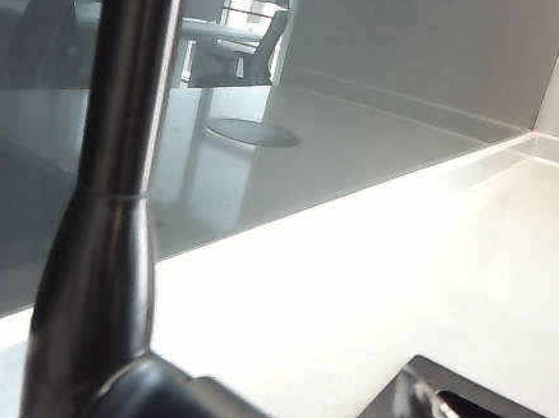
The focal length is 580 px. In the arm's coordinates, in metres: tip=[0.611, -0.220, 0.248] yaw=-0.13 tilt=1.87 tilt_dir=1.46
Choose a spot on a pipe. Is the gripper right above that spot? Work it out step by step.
Pipe: pixel (117, 170)
Spot straight below the gripper: below the picture
Error right in the picture ≈ -0.026 m
Error up in the picture ≈ 0.088 m
Picture right, in the arm's axes = (cos(yaw), sin(yaw)) = (cos(-0.13), sin(-0.13)) = (0.992, -0.130)
Picture up, in the arm's axes = (-sin(yaw), cos(yaw)) = (0.130, 0.992)
Move = error right · picture right + error up · picture up = -0.026 · (0.992, -0.130) + 0.088 · (0.130, 0.992) = (-0.014, 0.091) m
New position = tip + move = (0.611, -0.220) + (-0.014, 0.091) = (0.597, -0.129) m
Distance to move = √((-0.014)² + 0.091²) = 0.092 m
Lined up (within 0.02 m)? 0.092 ≥ 0.02, so no
